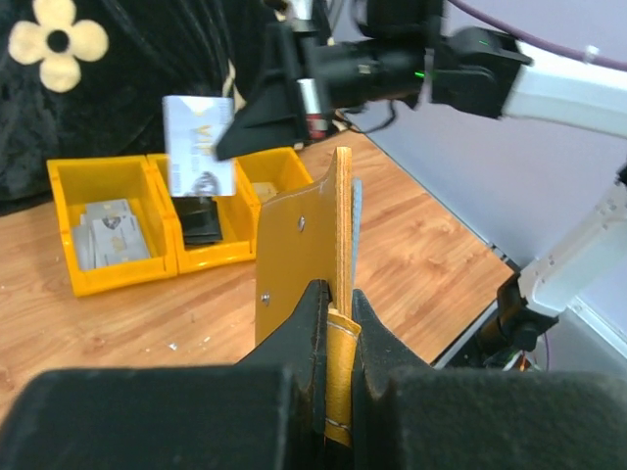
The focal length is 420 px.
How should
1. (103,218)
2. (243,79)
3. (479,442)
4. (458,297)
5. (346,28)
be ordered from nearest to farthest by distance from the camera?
(479,442) < (103,218) < (243,79) < (458,297) < (346,28)

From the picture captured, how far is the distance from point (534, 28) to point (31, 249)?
872 mm

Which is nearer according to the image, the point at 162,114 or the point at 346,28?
the point at 162,114

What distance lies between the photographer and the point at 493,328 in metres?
0.64

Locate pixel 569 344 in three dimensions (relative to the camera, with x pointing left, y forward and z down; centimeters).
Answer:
(-47.7, 74.7, 20.3)

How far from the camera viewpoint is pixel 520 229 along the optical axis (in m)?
0.89

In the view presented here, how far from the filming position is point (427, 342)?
0.65 meters

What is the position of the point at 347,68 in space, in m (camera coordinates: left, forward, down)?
(-0.030, 0.365, -0.144)

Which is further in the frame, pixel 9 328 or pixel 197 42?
pixel 197 42

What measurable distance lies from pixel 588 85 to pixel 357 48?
0.664ft

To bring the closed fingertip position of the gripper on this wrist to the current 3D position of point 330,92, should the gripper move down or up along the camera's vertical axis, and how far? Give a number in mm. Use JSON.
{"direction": "up", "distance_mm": 144}

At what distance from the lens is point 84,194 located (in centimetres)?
61.3

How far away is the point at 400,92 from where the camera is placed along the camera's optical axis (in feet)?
1.27

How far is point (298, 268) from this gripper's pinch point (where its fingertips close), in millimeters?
24

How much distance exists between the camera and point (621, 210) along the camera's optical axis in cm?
43.9

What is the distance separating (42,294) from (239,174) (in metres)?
0.30

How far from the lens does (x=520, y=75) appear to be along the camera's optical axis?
0.35 m

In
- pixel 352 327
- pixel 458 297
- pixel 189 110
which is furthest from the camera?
pixel 458 297

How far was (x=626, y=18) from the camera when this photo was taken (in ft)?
2.09

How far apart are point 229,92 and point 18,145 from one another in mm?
290

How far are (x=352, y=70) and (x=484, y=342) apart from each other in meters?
0.49

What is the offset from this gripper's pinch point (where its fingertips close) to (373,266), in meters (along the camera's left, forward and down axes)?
(-0.095, 0.576, 0.035)

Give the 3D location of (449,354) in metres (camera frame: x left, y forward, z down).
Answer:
(-0.215, 0.651, 0.189)

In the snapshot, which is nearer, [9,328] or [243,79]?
[9,328]

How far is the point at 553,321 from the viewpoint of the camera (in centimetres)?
56.4

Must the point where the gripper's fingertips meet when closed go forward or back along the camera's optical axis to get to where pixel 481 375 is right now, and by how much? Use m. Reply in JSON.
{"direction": "back", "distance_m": 0.115}

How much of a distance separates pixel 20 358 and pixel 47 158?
25.5 cm
